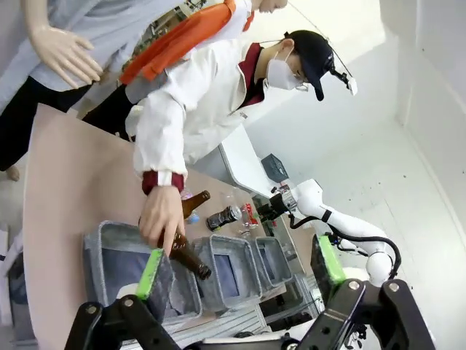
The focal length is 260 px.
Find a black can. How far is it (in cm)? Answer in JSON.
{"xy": [230, 214], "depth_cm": 92.6}
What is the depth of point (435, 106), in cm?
197.1
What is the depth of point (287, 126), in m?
2.875
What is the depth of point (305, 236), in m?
2.412
